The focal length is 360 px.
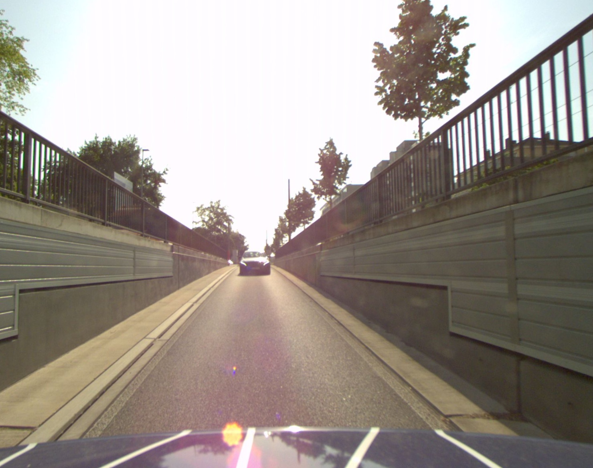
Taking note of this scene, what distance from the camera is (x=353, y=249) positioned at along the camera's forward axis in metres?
8.39

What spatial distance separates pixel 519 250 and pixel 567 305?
60 centimetres

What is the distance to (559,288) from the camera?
283cm

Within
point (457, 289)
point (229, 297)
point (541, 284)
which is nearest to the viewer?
point (541, 284)

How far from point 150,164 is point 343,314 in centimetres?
4072

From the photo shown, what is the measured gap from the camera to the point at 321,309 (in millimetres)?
9302

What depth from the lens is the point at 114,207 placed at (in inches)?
285

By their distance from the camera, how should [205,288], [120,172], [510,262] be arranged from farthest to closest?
[120,172] > [205,288] > [510,262]

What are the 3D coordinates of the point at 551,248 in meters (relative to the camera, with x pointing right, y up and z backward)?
(1.81, -0.11, -2.90)

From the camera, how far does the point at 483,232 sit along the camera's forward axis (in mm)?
3813

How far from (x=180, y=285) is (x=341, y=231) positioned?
6.13 m

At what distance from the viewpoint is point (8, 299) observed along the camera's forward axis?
3.59 metres

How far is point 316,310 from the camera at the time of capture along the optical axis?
9296 mm

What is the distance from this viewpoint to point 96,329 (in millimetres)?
5721

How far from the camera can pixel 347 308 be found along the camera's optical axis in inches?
340

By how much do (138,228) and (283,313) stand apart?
4.21 metres

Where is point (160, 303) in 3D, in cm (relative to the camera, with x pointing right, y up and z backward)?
(-392, -195, -985)

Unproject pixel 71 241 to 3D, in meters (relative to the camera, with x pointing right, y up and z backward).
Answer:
(-3.35, -0.11, -5.01)

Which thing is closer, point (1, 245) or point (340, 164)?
point (1, 245)

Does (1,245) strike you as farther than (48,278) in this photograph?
No

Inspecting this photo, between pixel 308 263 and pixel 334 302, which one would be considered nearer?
pixel 334 302

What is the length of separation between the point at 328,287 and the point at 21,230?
8172 millimetres

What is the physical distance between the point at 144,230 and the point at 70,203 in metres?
3.84
